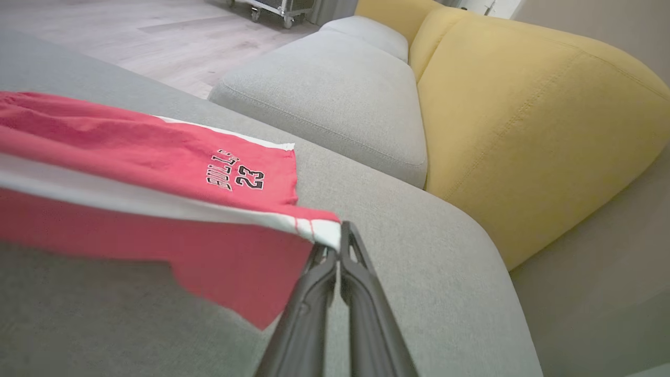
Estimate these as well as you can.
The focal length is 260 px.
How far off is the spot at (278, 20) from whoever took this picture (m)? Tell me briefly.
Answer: From the lens, the spot at (278, 20) is about 2.565m away.
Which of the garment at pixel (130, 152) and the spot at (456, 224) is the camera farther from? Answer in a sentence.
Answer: Comparing the garment at pixel (130, 152) with the spot at (456, 224), the object at greater depth is the spot at (456, 224).
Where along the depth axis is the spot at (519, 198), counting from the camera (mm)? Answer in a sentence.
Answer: The estimated depth of the spot at (519, 198) from the camera is 533mm.
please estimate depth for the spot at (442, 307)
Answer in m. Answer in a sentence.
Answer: From where the picture was taken, the spot at (442, 307) is about 0.288m away.
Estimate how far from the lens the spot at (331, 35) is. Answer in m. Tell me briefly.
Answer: The spot at (331, 35) appears at a camera distance of 1.171m.
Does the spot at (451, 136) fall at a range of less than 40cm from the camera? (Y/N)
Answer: N
